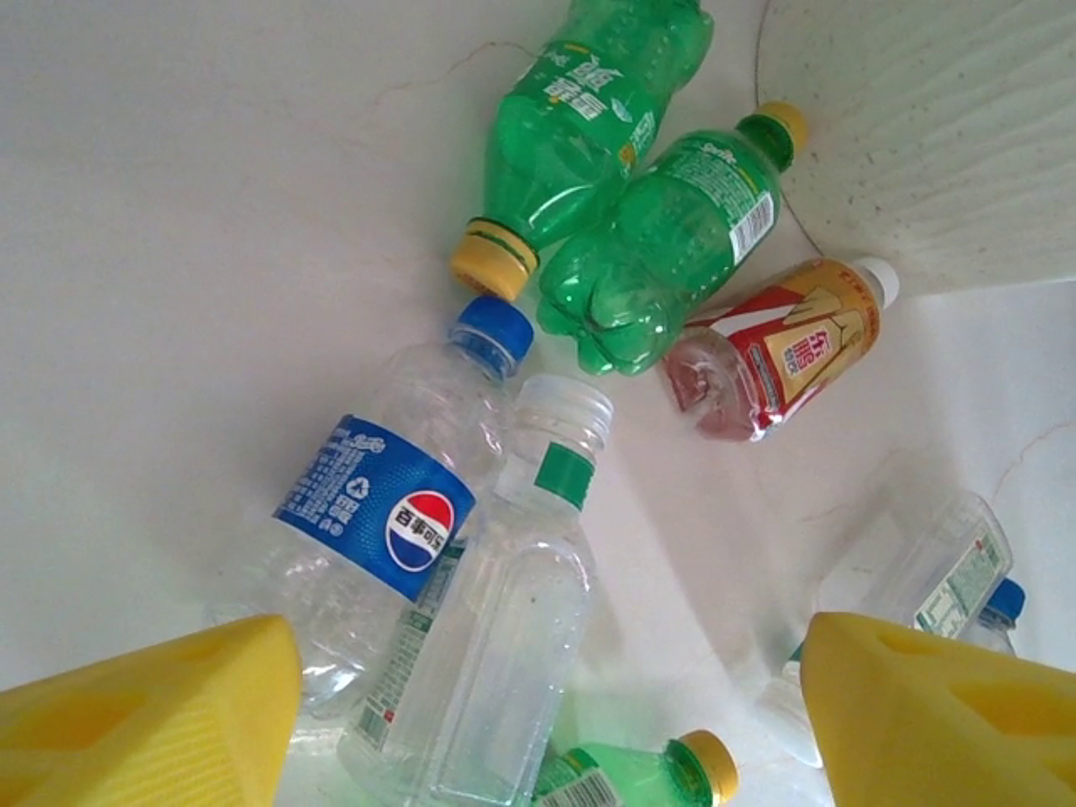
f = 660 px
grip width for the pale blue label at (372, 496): 0.051 m.
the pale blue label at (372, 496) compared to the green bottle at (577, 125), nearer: The pale blue label.
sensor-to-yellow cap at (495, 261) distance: 0.246 m.
